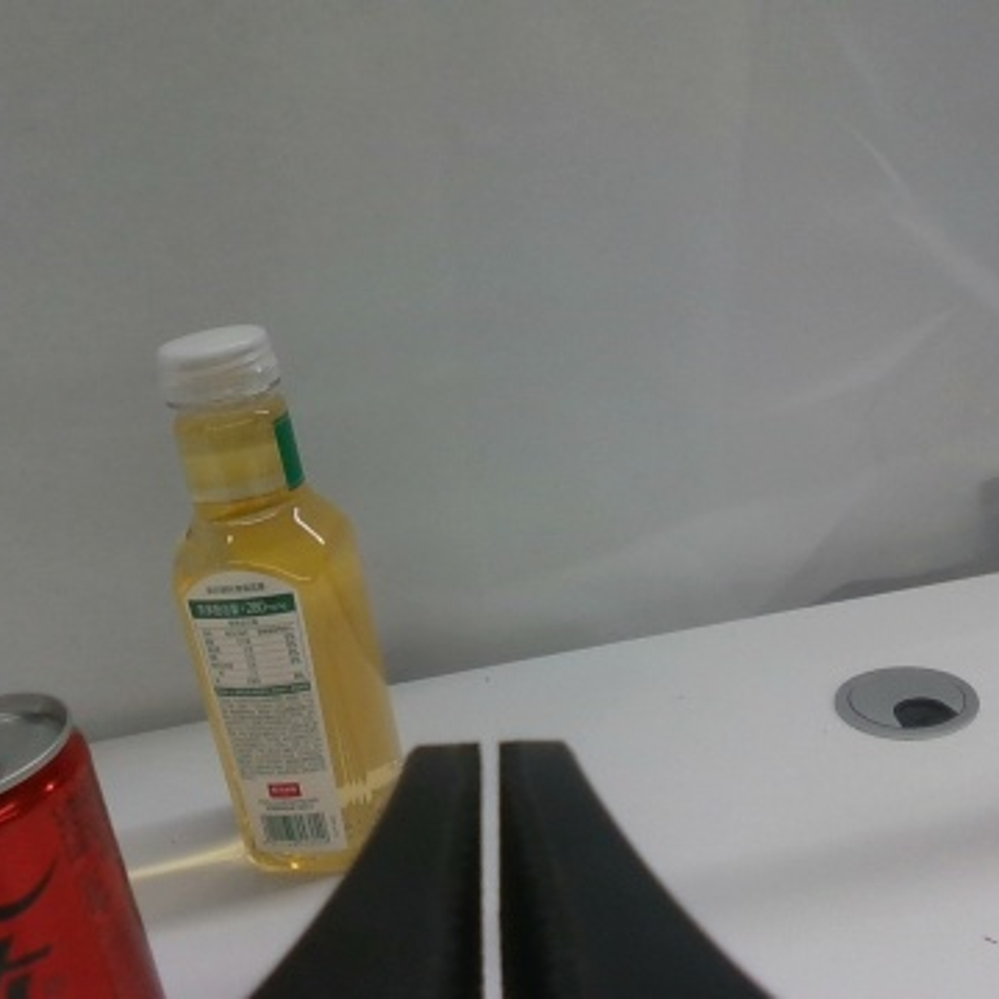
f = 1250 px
Report the depth value at the bottle at <270, 578>.
1. 5.2in
2. 9.4in
3. 30.8in
4. 17.0in
Answer:
4
Please report the left/right offset of the bottle at <270, 578> from the gripper.
1. right 2.7in
2. left 2.7in
Answer:
2
